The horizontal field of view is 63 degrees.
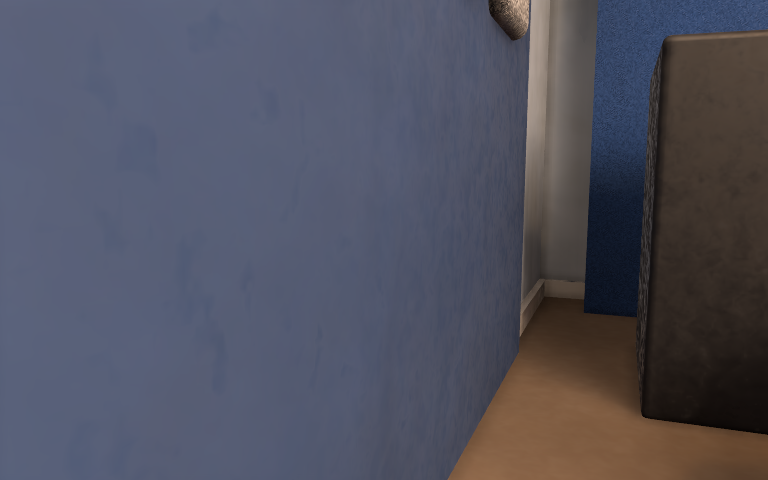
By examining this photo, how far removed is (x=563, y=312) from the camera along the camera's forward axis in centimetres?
275.9

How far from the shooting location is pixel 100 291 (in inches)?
14.10

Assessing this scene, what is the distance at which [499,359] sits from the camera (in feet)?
5.405

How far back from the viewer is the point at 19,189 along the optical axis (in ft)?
1.006

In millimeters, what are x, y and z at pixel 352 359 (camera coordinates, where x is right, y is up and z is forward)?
(-35, -134, 712)

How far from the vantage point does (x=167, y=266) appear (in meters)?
0.410

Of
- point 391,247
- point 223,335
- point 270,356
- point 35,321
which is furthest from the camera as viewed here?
point 391,247

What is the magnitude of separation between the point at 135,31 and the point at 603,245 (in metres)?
2.566

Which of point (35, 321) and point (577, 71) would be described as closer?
point (35, 321)

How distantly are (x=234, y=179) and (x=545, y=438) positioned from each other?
1.216 m

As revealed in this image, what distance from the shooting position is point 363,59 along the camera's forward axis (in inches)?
27.53

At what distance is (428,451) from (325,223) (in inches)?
22.02

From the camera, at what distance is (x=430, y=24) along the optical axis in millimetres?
929

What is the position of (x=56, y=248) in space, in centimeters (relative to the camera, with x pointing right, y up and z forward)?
(-17.0, -0.4, 32.9)

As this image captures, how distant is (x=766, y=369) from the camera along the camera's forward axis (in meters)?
1.485

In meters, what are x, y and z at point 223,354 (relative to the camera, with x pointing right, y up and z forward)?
(-0.120, -0.086, 0.475)

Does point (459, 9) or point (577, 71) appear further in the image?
point (577, 71)

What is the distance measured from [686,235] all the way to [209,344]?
1360mm

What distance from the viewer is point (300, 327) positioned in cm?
58.9

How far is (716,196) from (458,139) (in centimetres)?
74.6

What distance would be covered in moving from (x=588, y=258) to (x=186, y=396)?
8.212 ft

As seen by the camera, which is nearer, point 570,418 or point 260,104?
point 260,104

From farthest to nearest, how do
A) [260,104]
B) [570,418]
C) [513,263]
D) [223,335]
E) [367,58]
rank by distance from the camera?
[513,263] → [570,418] → [367,58] → [260,104] → [223,335]
